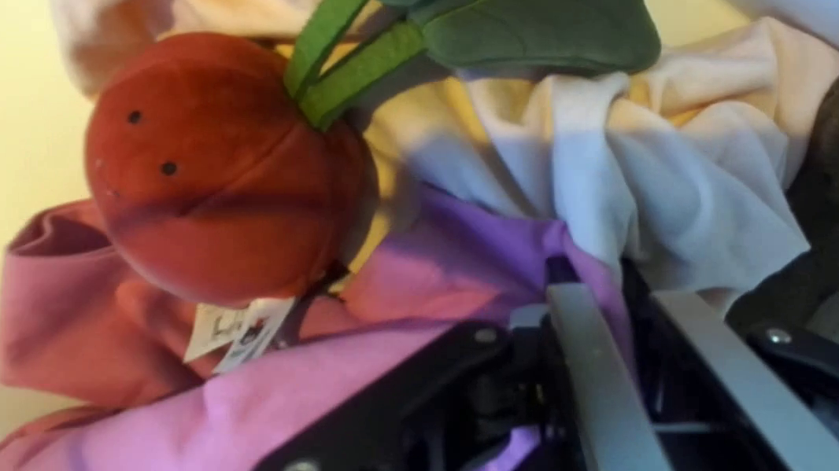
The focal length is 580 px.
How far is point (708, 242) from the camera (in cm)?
15.4
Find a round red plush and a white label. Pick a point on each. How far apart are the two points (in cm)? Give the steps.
Round red plush: pixel (227, 187), depth: about 15.5 cm
White label: pixel (266, 314), depth: about 17.7 cm
Difference across the image: about 3.8 cm
Depth difference = 17.7 - 15.5 = 2.2 cm
Distance = sqrt(difference across the image^2 + depth difference^2) = sqrt(3.8^2 + 2.2^2) = 4.4 cm
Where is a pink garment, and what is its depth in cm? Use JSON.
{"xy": [94, 330], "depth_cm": 19.6}
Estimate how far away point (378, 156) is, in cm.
18.1
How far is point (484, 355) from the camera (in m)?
0.11
